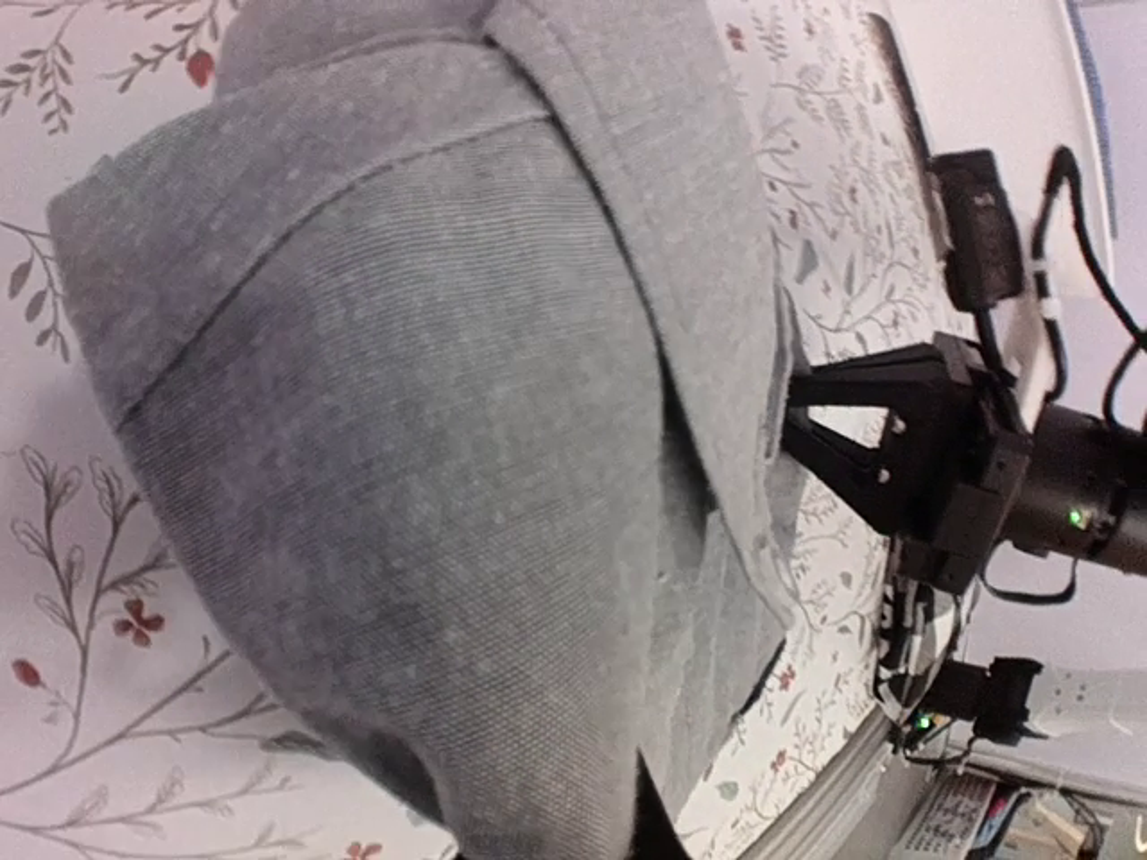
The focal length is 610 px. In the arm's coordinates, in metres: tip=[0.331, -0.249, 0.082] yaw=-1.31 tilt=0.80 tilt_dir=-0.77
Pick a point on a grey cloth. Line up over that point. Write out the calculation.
Grey cloth: at (427, 309)
Spot straight below the gripper: (368, 599)
Error right in the image ≈ -0.029 m (as if seen from straight overhead; perspective puts the point's pixel right of the landing spot)
Error up in the image ≈ 0.066 m
Image right, in the arm's axes = (cos(yaw), sin(yaw)) = (cos(-1.31), sin(-1.31)) = (0.258, -0.966)
Image up, in the arm's axes = (-sin(yaw), cos(yaw)) = (0.966, 0.258)
Move = error right × image right + error up × image up = -0.029 × (0.258, -0.966) + 0.066 × (0.966, 0.258) = (0.056, 0.045) m
New position = tip + move = (0.331, -0.249) + (0.056, 0.045) = (0.387, -0.204) m
Distance to move = √(0.056² + 0.045²) = 0.072 m
Lined up to begin with (within 0.02 m)? 0.072 ≥ 0.02, so no
